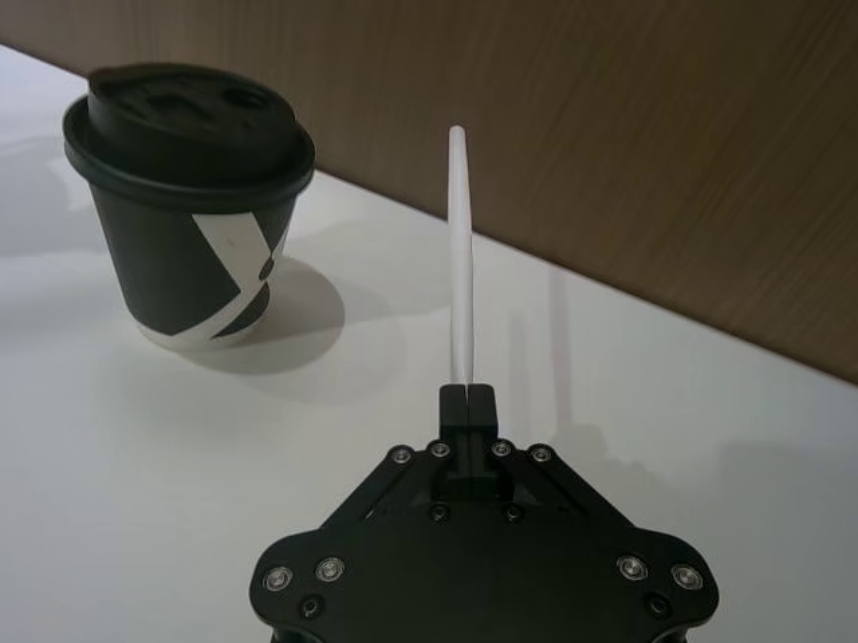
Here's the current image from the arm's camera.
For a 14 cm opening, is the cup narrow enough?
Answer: Yes.
